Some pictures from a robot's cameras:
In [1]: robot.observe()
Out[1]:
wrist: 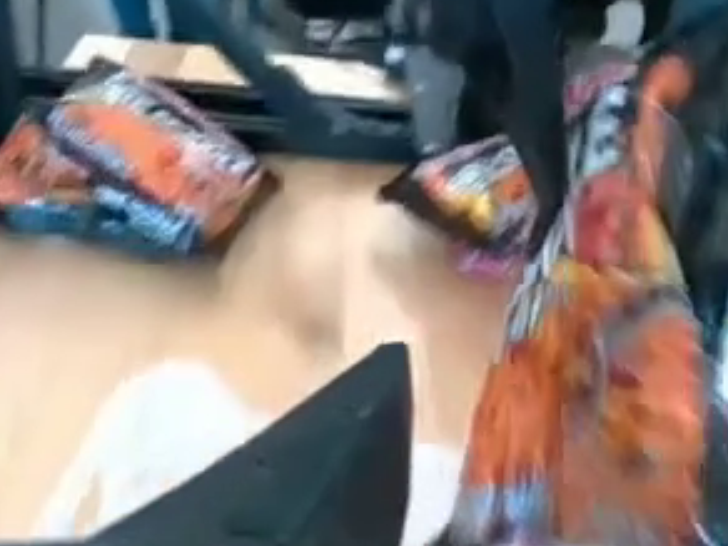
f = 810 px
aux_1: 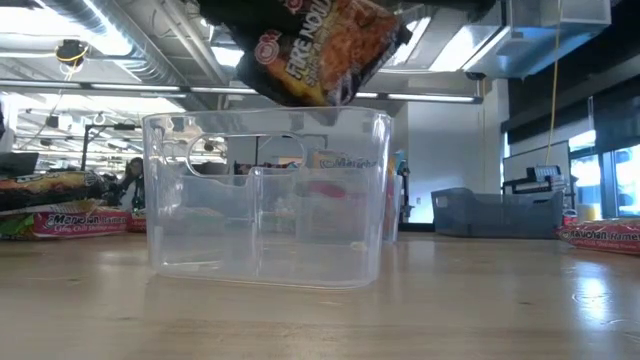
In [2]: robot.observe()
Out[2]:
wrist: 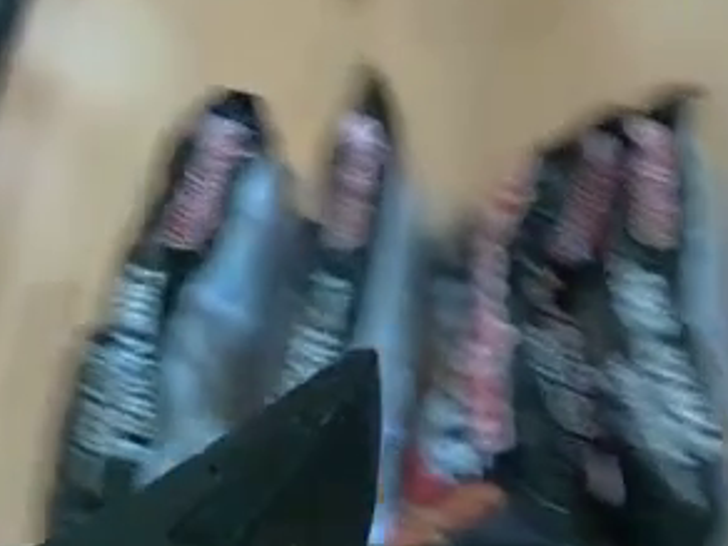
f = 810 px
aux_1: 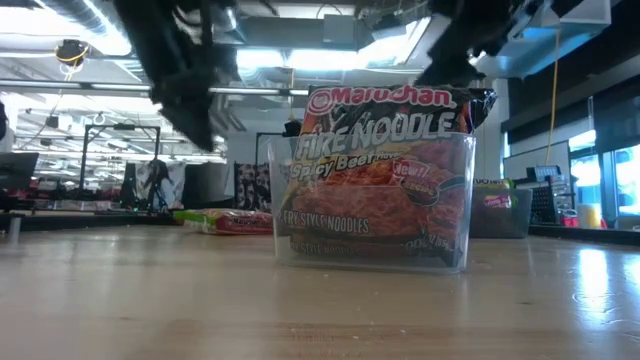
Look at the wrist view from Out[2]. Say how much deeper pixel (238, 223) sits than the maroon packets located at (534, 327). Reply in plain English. Approximately 0.039 metres.
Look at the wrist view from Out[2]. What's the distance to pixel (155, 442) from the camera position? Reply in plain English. It's 0.223 metres away.
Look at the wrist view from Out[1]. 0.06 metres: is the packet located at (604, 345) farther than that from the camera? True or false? true
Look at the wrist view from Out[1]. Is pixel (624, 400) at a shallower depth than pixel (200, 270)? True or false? true
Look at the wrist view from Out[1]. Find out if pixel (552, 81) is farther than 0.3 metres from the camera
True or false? false
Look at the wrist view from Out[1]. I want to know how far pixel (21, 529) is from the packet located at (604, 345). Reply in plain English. Close to 0.295 metres.
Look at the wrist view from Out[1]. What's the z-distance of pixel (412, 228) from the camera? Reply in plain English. 0.555 metres, roughly.
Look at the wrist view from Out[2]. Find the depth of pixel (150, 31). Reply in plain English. That's 0.480 metres.
